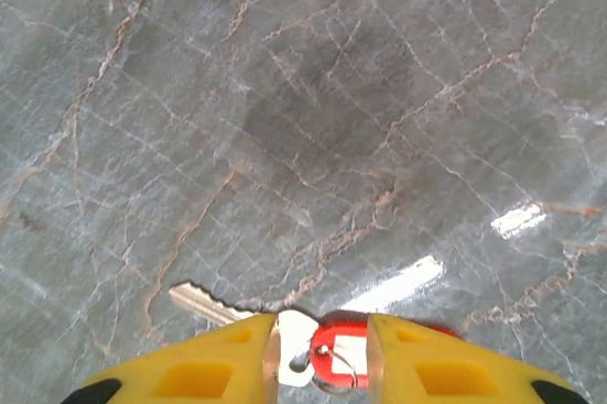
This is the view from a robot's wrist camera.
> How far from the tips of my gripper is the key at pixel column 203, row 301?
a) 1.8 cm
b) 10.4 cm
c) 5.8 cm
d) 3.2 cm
c
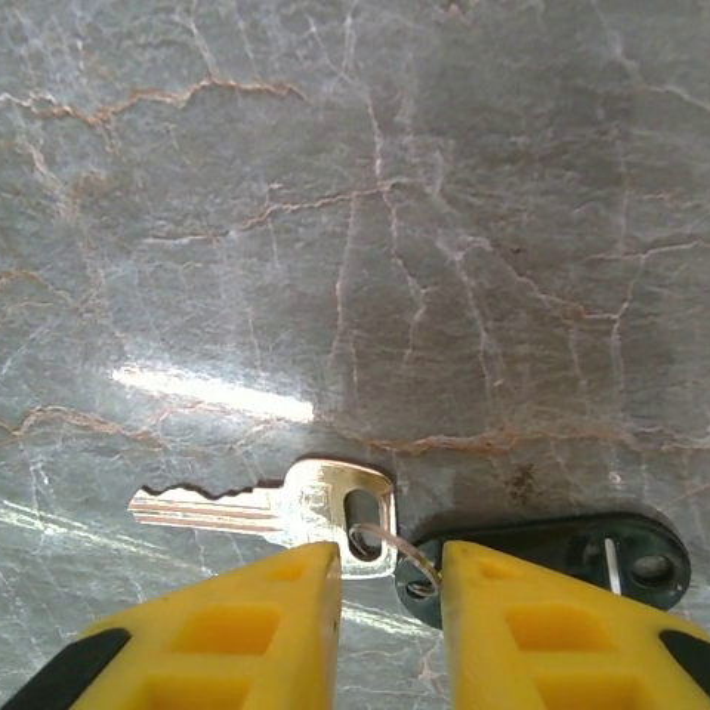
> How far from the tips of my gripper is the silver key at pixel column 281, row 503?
2.4 cm
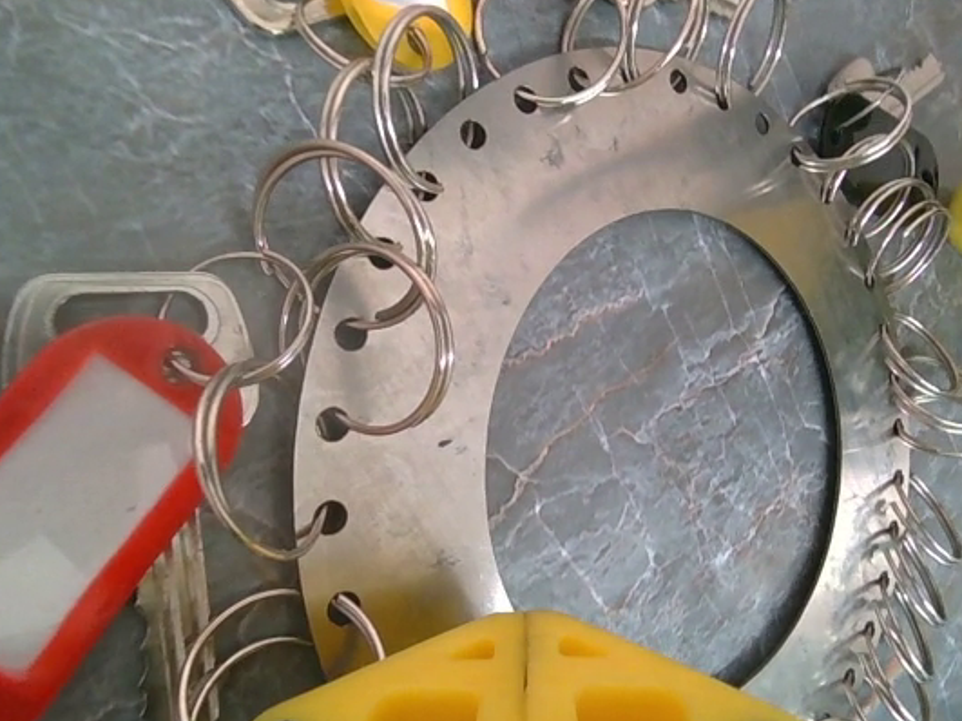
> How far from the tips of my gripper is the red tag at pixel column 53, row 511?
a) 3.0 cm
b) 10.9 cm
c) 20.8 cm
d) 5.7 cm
d
